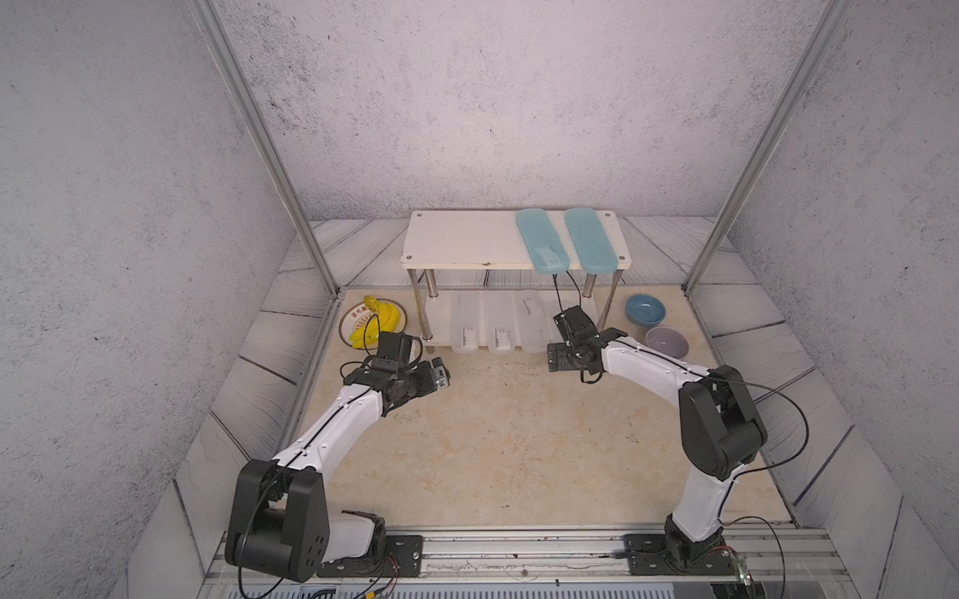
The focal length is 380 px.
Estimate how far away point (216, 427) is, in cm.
74.6
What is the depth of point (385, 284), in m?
1.275
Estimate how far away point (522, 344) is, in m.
1.009
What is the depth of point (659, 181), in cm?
99.8
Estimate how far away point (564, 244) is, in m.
0.851
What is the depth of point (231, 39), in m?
0.757
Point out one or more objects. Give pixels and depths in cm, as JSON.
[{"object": "aluminium mounting rail", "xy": [599, 562], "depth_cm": 74.4}, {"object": "blue ceramic bowl", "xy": [644, 309], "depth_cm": 114.8}]
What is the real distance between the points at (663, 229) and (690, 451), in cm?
76.4
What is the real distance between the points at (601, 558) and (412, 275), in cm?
70.6
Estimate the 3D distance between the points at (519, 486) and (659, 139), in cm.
88.4
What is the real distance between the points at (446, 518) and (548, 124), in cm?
91.8
